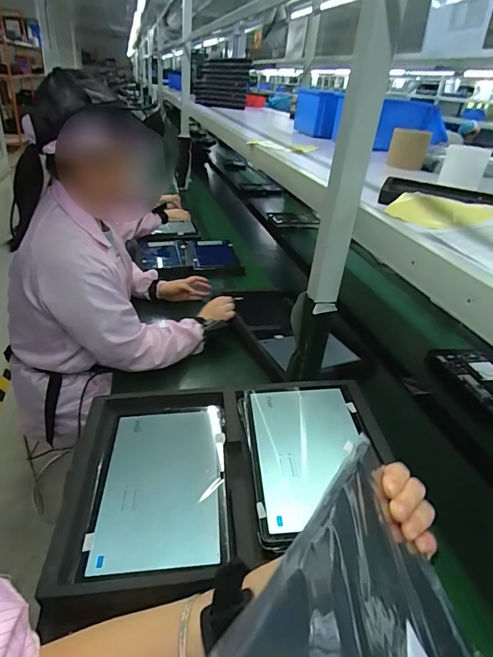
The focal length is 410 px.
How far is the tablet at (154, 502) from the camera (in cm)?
54.6
